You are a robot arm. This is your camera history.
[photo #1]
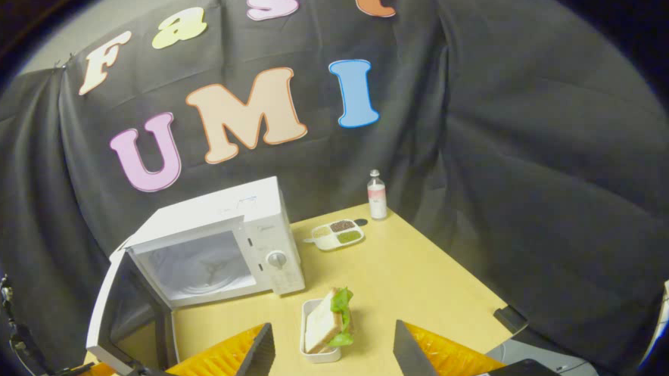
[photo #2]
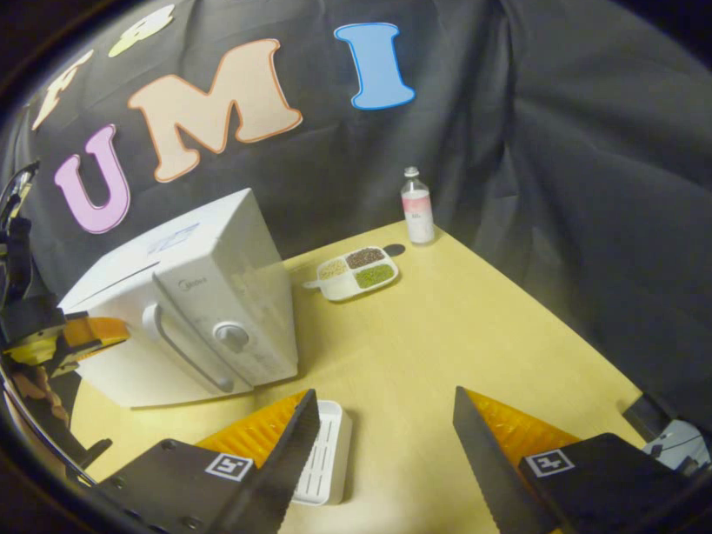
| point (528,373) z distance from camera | 27.7 cm. |
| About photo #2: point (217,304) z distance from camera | 27.4 cm. |
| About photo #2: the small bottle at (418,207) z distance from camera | 55.3 cm. |
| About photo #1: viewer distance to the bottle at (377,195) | 80.4 cm. |
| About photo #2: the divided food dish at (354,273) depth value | 56.2 cm. |
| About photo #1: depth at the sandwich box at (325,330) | 31.2 cm. |
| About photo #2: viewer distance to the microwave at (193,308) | 26.9 cm. |
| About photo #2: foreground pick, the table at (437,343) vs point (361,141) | The table at (437,343). |
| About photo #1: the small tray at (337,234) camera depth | 76.5 cm. |
